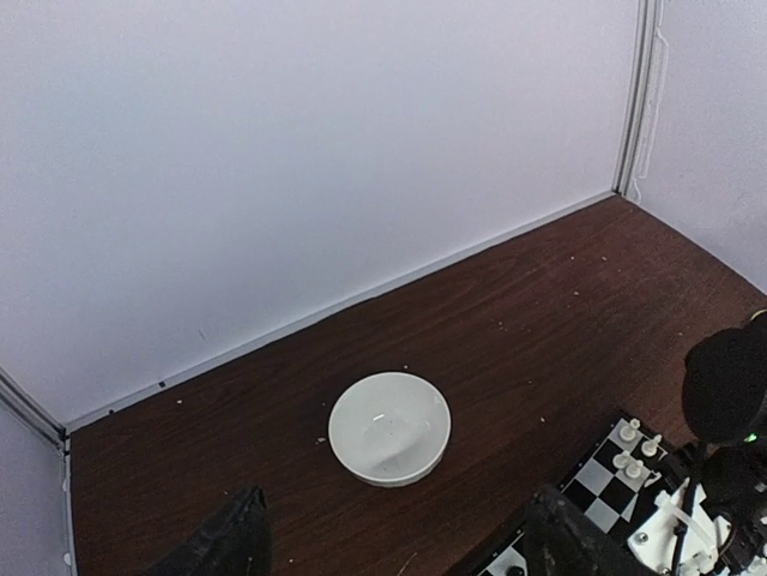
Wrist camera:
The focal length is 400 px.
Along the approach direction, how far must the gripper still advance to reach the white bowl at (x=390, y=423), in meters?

Looks like 0.264 m.

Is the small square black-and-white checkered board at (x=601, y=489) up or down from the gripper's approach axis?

Go down.

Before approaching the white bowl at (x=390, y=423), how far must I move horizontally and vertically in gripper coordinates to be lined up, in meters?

It's 0.009 m left and 0.205 m down.

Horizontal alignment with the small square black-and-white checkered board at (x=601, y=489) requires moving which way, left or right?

Right, judging by the image.

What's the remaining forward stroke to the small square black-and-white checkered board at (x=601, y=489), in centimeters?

17.1 cm or so.

